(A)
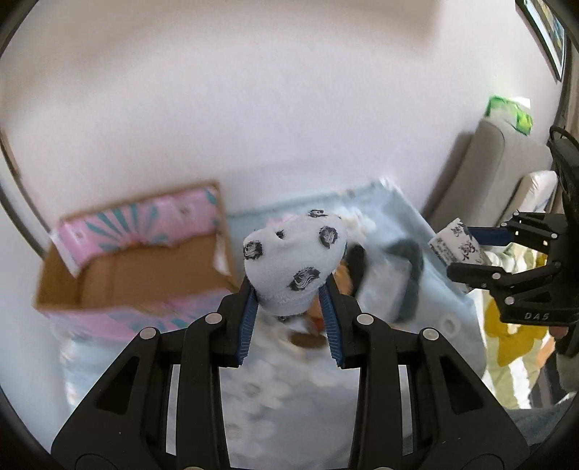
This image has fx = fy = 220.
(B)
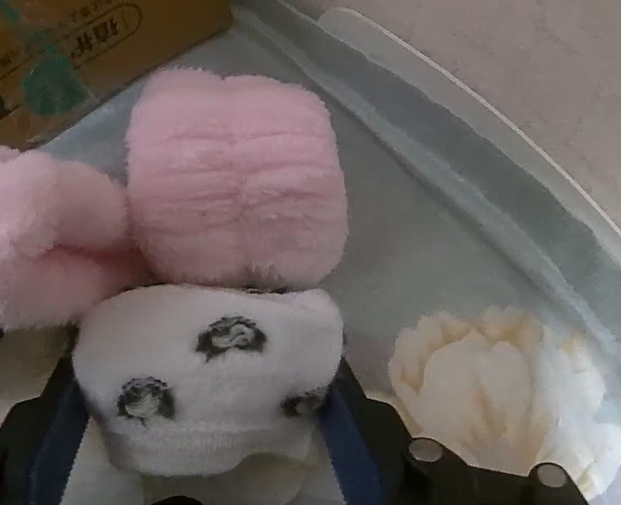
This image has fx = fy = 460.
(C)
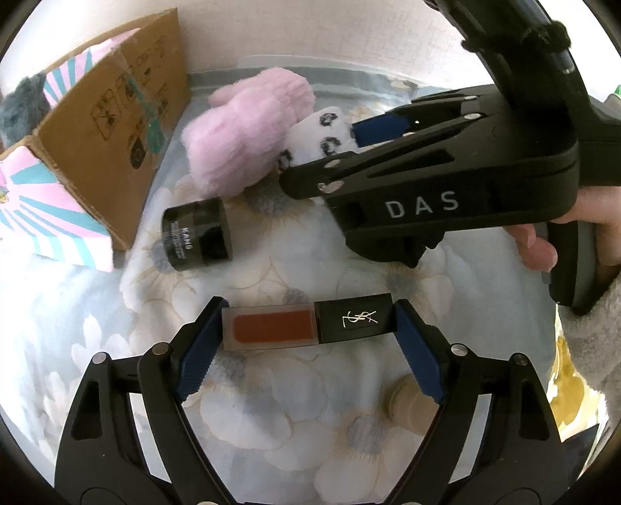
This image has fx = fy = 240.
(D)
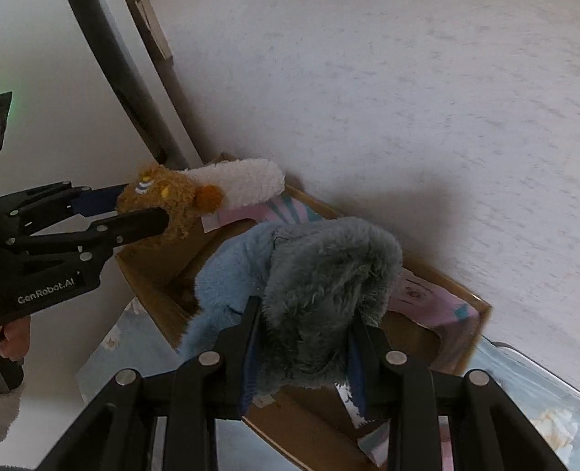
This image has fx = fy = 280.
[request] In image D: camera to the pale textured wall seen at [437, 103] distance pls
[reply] 11.9 cm
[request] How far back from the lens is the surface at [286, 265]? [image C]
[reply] 16.2 cm
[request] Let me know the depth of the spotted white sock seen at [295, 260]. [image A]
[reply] 9.4 cm
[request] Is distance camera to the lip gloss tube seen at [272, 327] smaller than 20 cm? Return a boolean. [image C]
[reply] true
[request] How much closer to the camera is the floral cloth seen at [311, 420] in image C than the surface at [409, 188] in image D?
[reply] 5.8 cm
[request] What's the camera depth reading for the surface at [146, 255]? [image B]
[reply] 9.9 cm
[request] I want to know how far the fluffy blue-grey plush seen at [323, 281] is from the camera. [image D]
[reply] 9.0 cm
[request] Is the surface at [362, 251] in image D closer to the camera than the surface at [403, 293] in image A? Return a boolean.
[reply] true
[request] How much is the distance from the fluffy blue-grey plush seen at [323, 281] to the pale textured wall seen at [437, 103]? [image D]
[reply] 10.9 cm
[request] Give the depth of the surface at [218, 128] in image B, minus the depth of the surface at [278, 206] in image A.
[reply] -25.1 cm
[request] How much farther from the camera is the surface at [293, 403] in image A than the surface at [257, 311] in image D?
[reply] 12.3 cm
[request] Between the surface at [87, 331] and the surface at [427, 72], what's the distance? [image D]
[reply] 46.4 cm
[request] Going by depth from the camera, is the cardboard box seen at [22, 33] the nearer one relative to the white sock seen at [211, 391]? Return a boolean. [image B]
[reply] false
